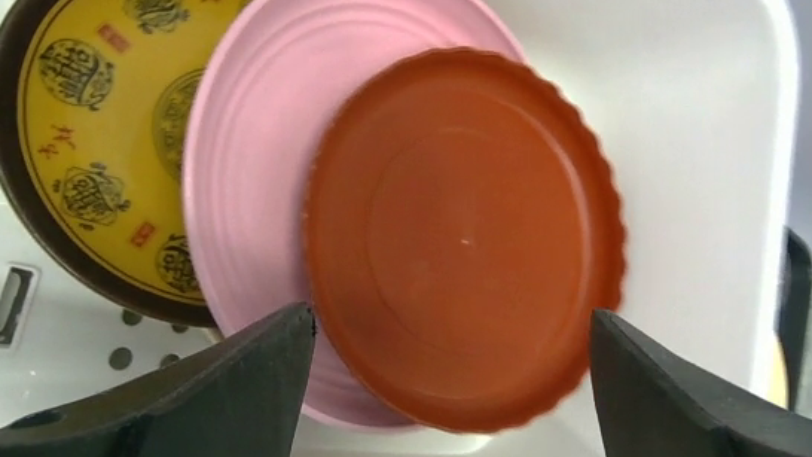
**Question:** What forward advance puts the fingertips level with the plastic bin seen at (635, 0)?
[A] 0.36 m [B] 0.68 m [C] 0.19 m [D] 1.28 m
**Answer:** C

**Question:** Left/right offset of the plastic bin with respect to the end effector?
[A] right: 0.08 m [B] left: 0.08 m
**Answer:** A

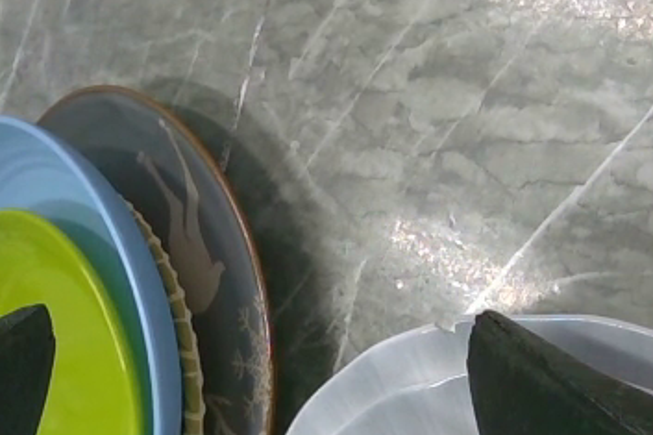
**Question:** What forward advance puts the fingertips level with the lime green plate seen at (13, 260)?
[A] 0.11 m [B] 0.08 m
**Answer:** A

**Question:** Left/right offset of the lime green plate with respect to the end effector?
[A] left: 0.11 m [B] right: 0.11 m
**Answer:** A

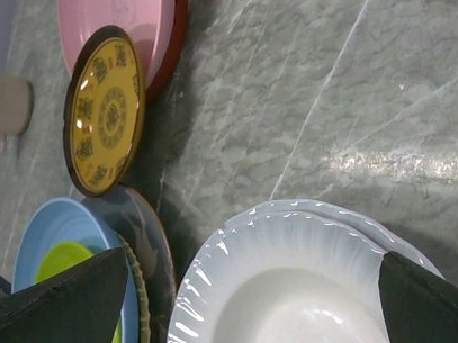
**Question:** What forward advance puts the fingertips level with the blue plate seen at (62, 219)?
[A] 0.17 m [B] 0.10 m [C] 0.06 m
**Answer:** A

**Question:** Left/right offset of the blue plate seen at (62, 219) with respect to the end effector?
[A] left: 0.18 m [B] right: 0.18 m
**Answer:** A

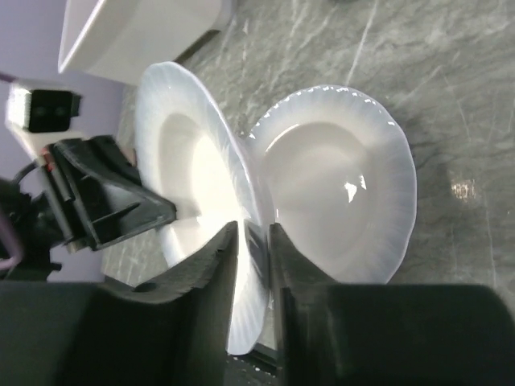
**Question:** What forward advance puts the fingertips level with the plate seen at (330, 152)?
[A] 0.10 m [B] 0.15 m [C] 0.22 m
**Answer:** B

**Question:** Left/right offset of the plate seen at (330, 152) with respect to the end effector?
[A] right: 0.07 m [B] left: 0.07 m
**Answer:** A

